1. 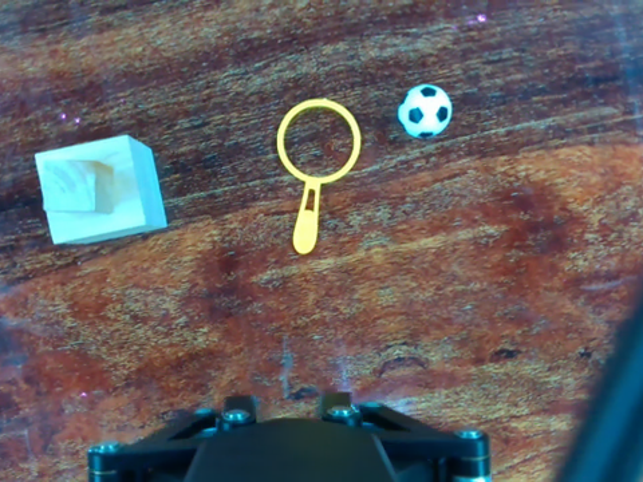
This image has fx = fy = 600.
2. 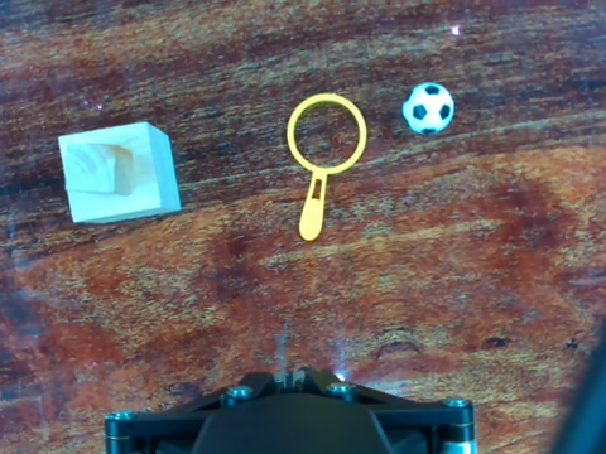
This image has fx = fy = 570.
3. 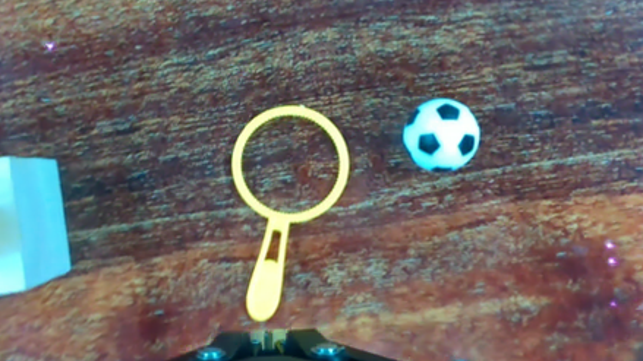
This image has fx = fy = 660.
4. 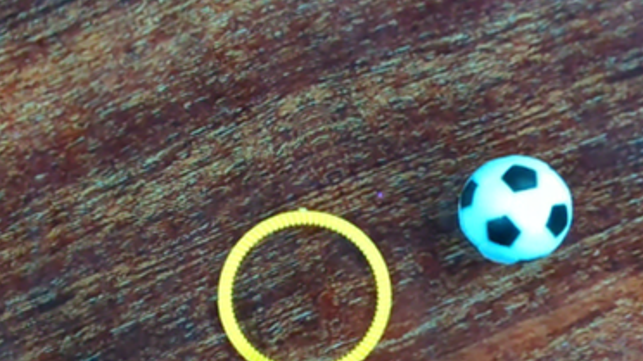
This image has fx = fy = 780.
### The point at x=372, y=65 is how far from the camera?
26.6 centimetres

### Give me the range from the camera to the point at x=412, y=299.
26.4 centimetres

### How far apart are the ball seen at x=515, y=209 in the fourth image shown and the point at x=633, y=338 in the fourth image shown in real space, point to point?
7.4 centimetres

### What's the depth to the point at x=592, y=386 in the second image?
41.9 centimetres

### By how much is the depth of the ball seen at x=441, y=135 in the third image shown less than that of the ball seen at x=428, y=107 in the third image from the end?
8.8 centimetres

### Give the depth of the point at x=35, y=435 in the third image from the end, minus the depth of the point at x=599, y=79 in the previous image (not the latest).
8.9 centimetres

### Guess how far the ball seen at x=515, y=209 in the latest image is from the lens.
23.3 centimetres

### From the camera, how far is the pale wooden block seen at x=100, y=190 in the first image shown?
34.6 centimetres

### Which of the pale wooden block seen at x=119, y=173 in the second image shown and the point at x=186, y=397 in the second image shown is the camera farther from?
the point at x=186, y=397 in the second image shown

